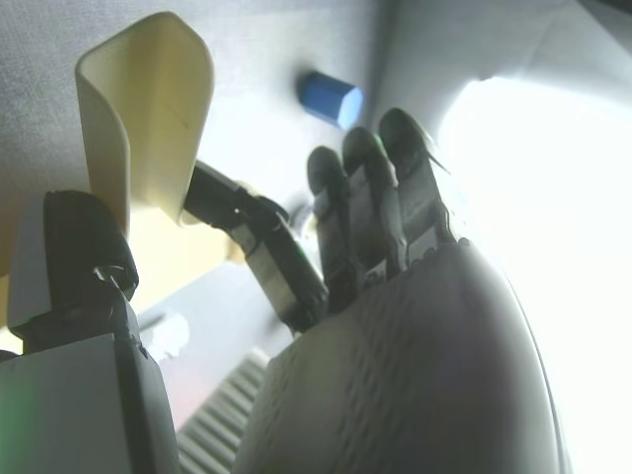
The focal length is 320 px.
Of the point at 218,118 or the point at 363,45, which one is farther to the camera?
the point at 363,45

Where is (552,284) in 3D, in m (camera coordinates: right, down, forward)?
(0.299, 0.061, 0.391)

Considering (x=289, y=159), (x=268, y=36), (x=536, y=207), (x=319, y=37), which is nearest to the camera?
(x=268, y=36)

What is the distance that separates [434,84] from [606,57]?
0.426 feet

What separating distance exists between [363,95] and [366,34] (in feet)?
0.18

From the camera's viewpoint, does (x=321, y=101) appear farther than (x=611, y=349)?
No

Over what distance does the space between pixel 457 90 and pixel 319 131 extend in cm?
13.2

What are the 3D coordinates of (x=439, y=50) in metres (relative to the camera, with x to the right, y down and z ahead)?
(0.110, -0.167, 0.287)

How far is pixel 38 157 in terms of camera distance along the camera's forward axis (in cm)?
13.2

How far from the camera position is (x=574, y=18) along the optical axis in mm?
216

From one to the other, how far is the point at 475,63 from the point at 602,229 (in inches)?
8.20

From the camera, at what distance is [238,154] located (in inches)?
8.77

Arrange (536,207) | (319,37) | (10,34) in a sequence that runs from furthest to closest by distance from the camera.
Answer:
(536,207) → (319,37) → (10,34)

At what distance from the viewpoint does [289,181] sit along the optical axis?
0.29 metres

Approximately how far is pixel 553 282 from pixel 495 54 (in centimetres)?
28.7

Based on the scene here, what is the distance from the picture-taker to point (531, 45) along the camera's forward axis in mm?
238

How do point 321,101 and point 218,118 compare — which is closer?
point 218,118

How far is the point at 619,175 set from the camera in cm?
26.0

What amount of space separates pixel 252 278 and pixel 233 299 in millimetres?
26

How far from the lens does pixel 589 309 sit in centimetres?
38.8

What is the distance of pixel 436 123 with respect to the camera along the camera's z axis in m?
0.32

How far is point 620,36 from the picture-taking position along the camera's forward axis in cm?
21.0

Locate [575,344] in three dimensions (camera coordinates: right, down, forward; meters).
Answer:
(0.377, 0.157, 0.441)
